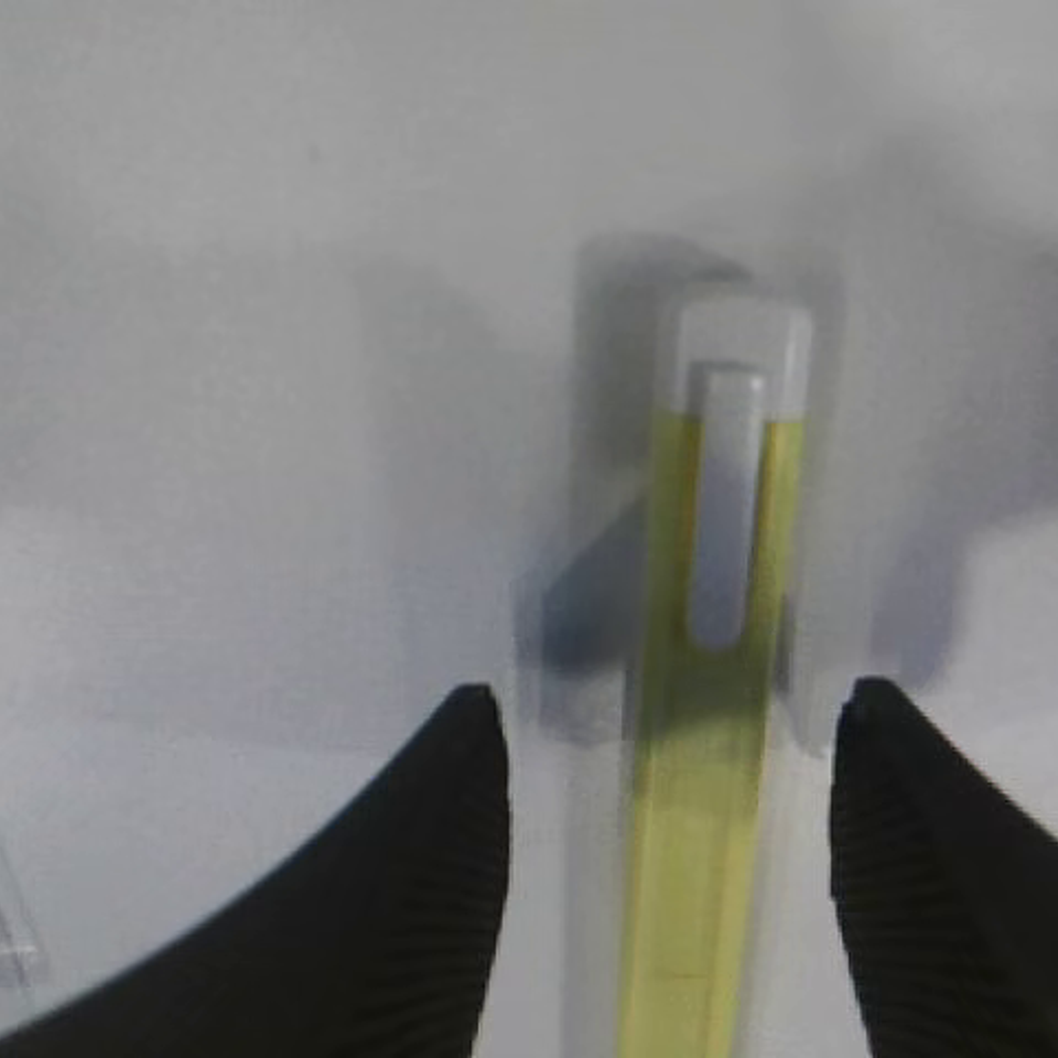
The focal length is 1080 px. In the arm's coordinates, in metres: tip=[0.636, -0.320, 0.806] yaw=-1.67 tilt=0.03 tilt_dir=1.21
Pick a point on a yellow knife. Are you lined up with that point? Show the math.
Yellow knife: at (704, 752)
Going straight down, the gripper lands at: (663, 710)
Gap right in the picture: about 0.005 m
Gap up in the picture: about -0.006 m
Picture right, in the arm's axes = (cos(yaw), sin(yaw)) = (cos(-1.67), sin(-1.67)) = (-0.099, -0.995)
Picture up, in the arm's axes = (-sin(yaw), cos(yaw)) = (0.995, -0.099)
Move = gap right * picture right + gap up * picture up = 0.005 * (-0.099, -0.995) + (-0.006) * (0.995, -0.099) = (-0.006, -0.004) m
New position = tip + move = (0.636, -0.320) + (-0.006, -0.004) = (0.630, -0.324) m
Distance to move = sqrt((-0.006)^2 + (-0.004)^2) = 0.007 m
Lined up (within 0.02 m)? 0.007 < 0.02, so yes
